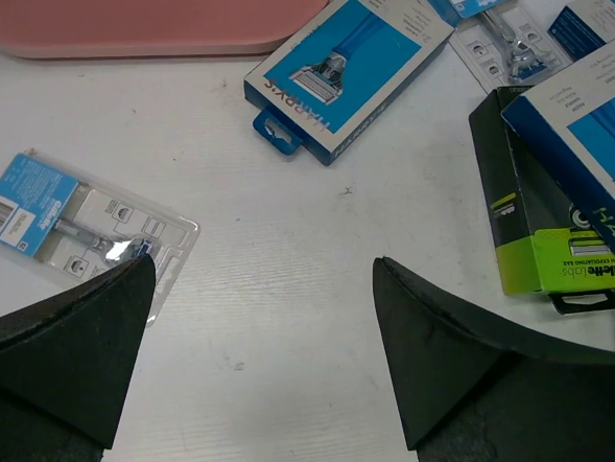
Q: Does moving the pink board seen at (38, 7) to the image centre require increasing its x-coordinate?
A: yes
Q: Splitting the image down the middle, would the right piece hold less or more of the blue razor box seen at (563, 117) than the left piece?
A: more
